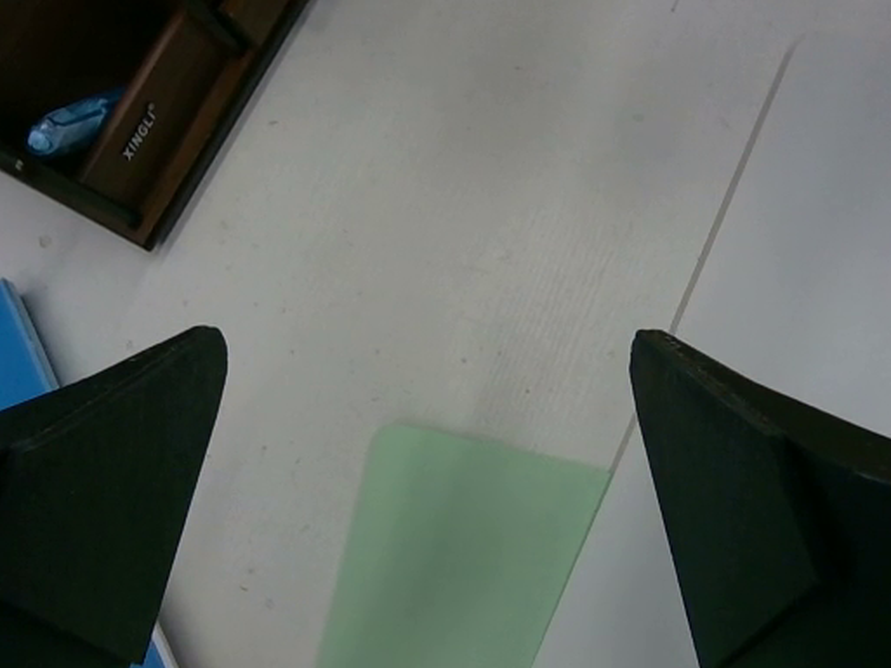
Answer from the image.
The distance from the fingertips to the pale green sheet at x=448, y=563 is 167 mm.
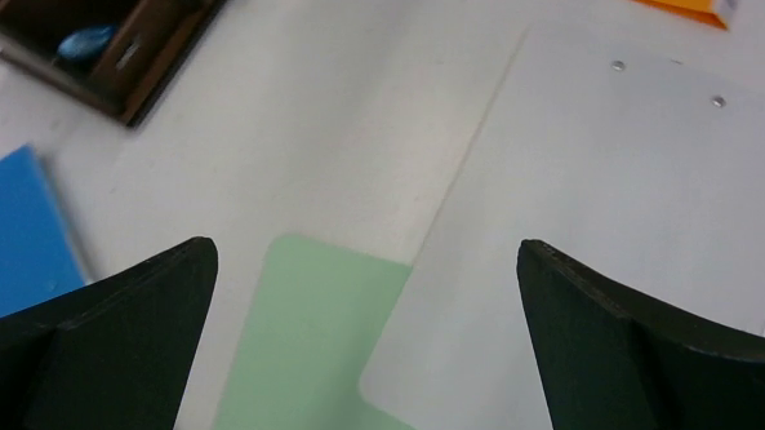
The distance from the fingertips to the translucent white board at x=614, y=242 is 247 mm.
